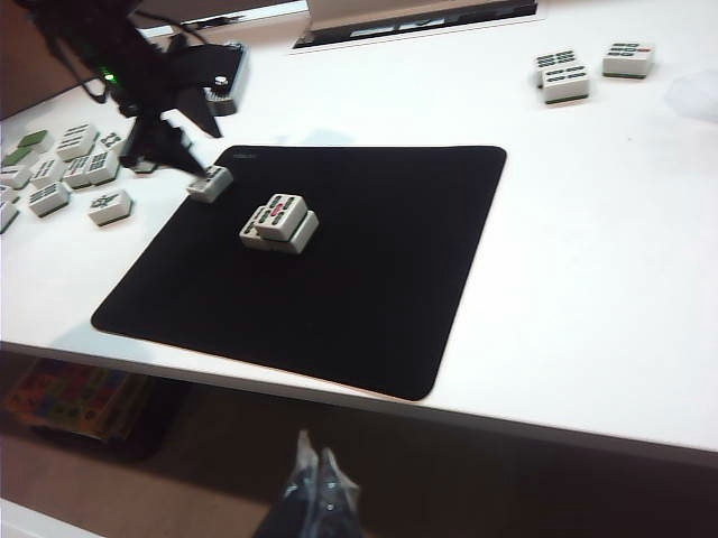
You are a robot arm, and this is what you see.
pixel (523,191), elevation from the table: 0 cm.
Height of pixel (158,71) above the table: 16 cm.
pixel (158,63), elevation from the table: 17 cm.
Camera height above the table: 33 cm.
